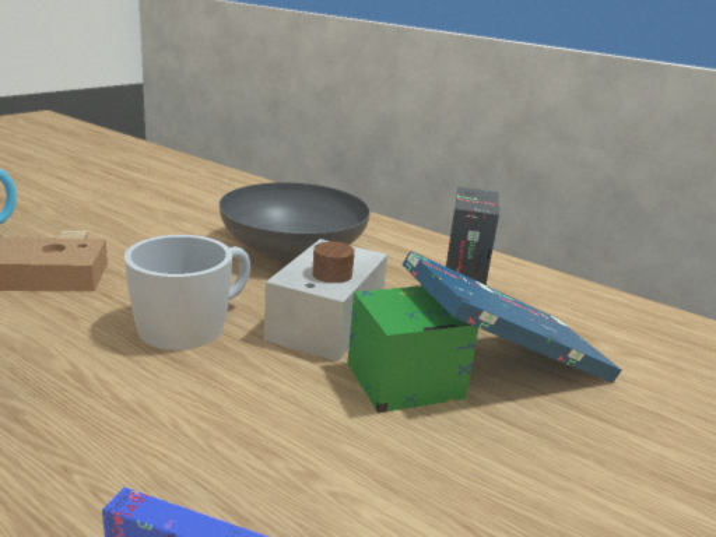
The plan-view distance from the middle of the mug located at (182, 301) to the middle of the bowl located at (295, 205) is 20.5 centimeters.
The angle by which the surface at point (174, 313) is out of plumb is 5 degrees.
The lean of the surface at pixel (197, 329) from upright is 8 degrees.
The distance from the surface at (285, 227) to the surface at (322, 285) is 25.4 centimeters.
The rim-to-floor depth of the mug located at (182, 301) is 6.6 centimeters.
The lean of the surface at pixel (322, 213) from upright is 45 degrees.
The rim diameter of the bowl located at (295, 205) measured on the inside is 16.2 centimeters.
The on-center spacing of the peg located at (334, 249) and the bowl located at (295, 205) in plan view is 18.1 centimeters.
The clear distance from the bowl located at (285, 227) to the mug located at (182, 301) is 5.8 centimeters.
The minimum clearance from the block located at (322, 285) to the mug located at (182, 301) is 3.1 centimeters.
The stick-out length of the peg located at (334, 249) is 2.3 centimeters.
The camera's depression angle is 24 degrees.
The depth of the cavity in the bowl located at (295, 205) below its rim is 5.0 centimeters.
